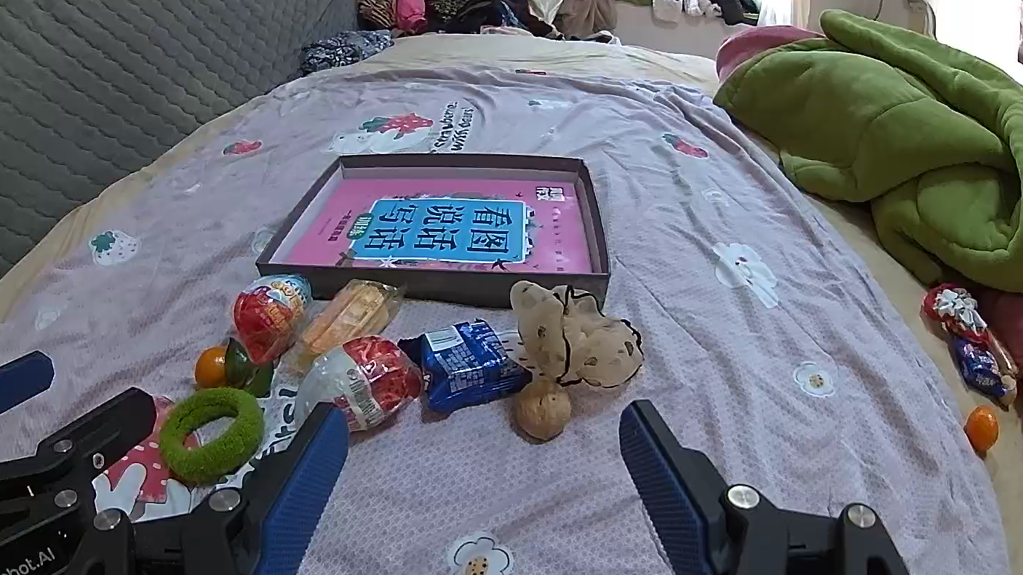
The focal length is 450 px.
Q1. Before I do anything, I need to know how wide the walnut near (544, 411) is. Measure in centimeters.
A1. 3.5 centimeters

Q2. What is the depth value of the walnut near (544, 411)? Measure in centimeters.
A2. 24.5 centimeters

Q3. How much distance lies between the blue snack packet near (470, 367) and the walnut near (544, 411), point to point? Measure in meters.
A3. 0.051 meters

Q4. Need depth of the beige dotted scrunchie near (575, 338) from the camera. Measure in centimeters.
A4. 24.2 centimeters

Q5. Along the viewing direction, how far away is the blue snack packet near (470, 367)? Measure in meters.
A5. 0.263 meters

